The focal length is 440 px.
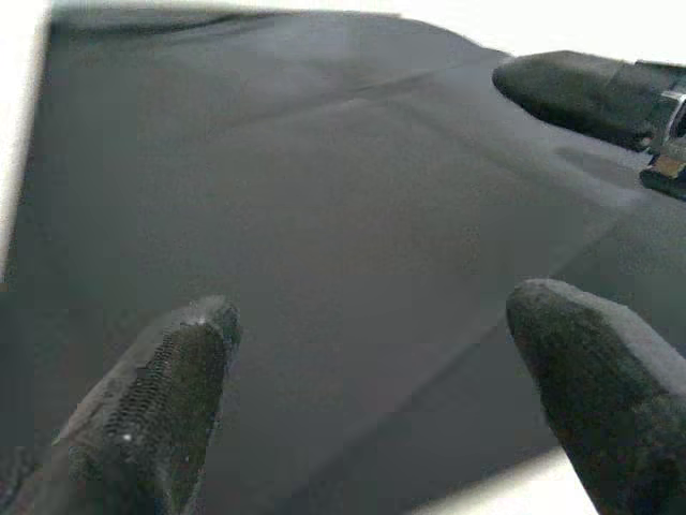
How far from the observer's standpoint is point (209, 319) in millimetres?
87

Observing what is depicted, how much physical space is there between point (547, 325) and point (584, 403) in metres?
0.018

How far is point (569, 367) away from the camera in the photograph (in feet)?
0.249

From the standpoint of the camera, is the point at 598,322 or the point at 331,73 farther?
the point at 331,73

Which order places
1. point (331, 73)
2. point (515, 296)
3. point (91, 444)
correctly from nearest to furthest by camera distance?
point (91, 444)
point (515, 296)
point (331, 73)

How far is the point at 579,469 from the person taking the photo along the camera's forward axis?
0.253ft

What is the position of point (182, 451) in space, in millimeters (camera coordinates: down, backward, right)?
(30, -66, -25)

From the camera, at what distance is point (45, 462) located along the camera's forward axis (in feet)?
0.184

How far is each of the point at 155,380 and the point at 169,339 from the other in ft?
0.035

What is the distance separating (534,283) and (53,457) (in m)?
0.093

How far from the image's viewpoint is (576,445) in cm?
7.5

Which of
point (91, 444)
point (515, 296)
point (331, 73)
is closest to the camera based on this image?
point (91, 444)

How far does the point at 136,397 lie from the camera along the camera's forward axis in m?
0.064

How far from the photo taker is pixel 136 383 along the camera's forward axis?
66 mm

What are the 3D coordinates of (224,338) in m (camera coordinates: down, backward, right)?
(0.017, -0.089, -0.025)

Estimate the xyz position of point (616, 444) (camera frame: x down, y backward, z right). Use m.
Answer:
(0.028, -0.064, 0.040)

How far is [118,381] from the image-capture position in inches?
2.65

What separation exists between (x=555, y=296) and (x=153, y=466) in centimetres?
7.7

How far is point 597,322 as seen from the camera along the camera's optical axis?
76 millimetres

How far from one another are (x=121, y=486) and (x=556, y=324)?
0.246ft
